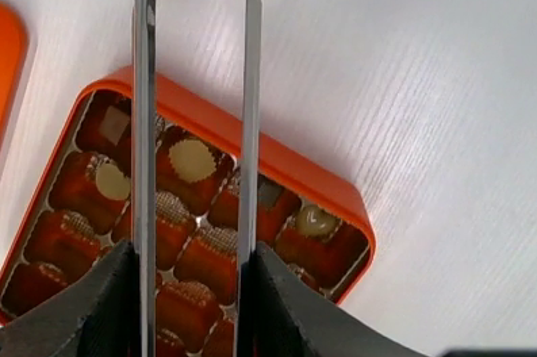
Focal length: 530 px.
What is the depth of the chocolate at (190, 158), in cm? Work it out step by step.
Real size ≈ 2.7 cm
Edge pixels: (180, 141), (203, 179)
Apparent size = √((203 − 180)² + (179 − 141)²) = 44 px
Depth = focal length × real size ÷ apparent size = 530 × 2.7 ÷ 44 = 32.5 cm
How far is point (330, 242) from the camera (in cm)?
33.6
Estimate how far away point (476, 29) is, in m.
0.288
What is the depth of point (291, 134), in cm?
32.5
